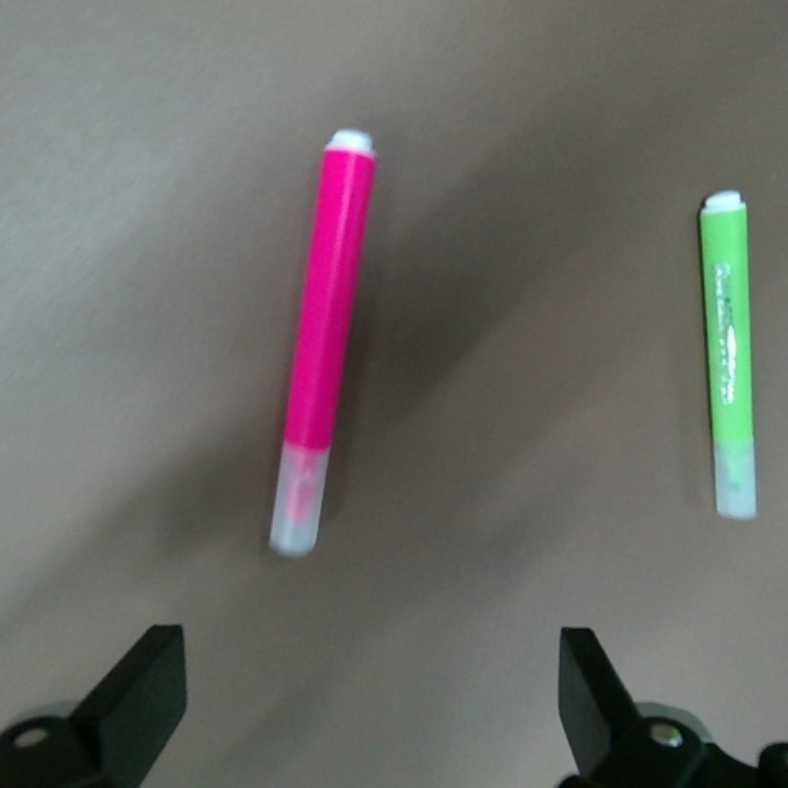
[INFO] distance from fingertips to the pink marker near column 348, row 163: 136 millimeters
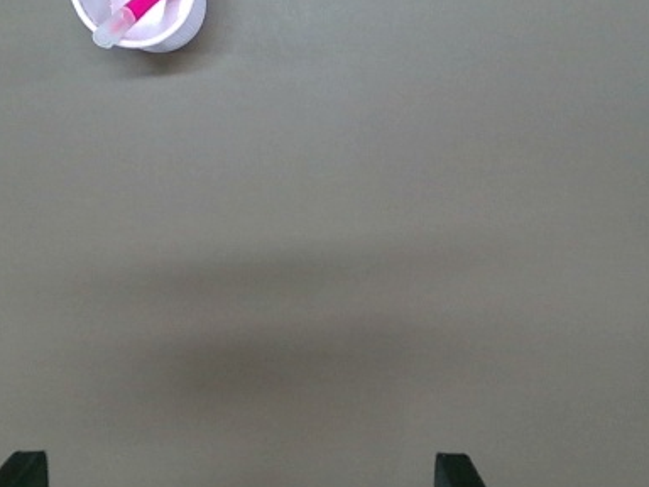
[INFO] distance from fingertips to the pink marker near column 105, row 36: 364 millimeters
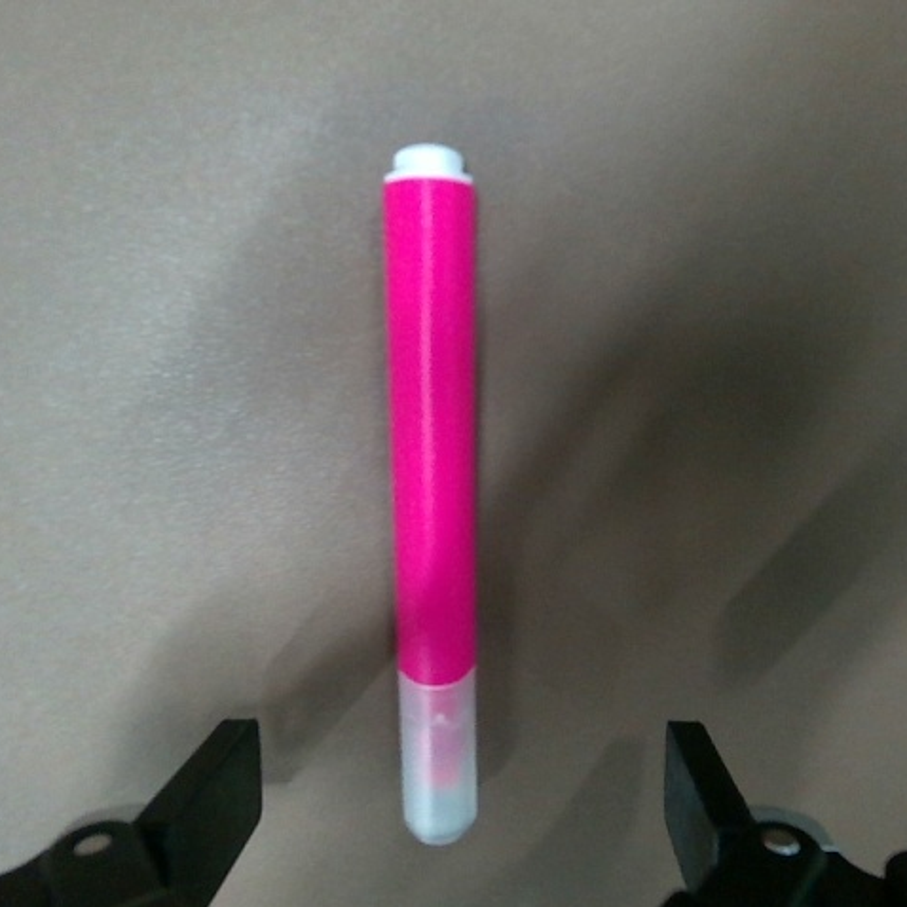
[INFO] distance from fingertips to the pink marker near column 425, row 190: 116 millimeters
